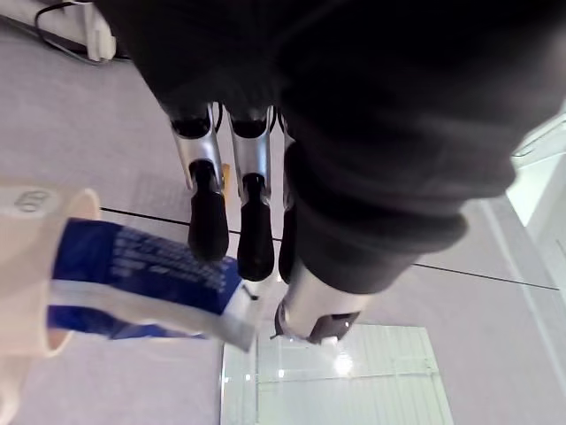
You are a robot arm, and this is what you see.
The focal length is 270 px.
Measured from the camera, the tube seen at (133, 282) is 5 in away.
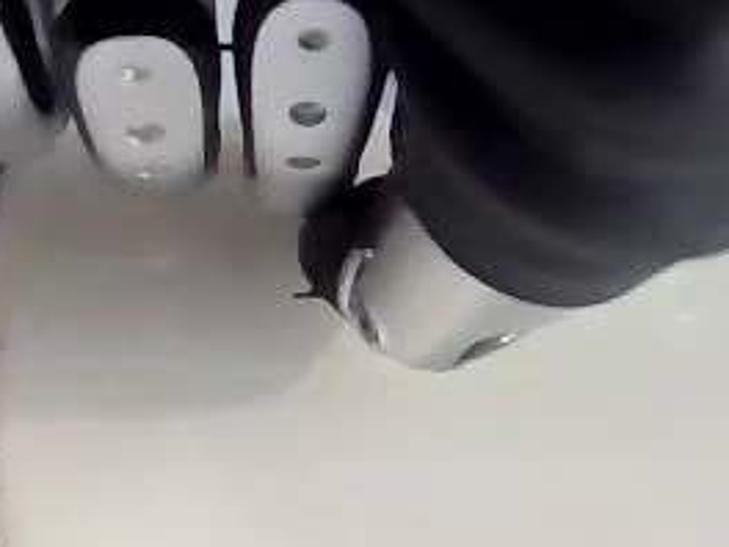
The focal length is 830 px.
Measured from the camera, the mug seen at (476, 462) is 5 in away.
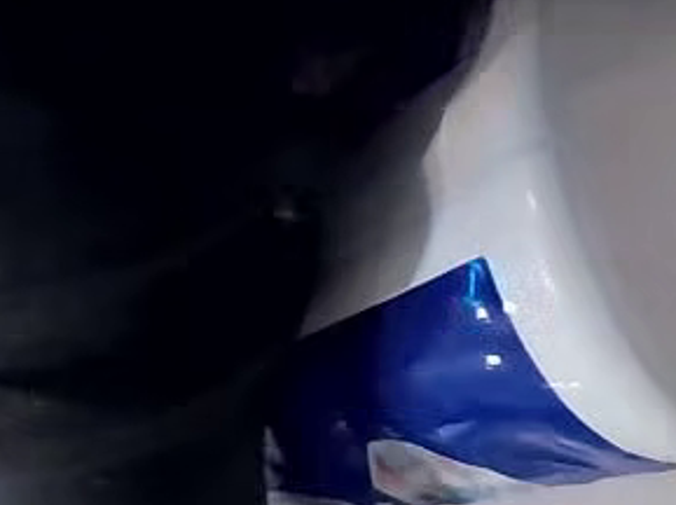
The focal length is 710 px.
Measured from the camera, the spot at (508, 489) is 3 in away.
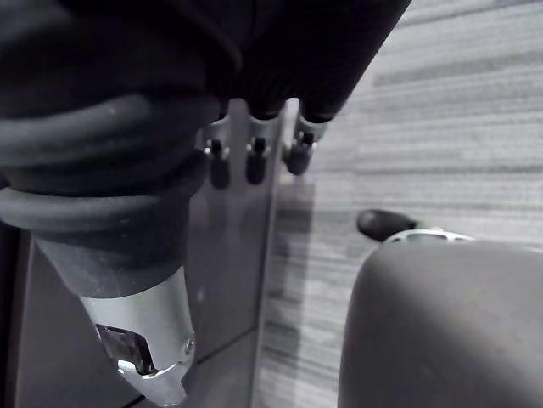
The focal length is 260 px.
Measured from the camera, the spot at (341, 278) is 24 in away.
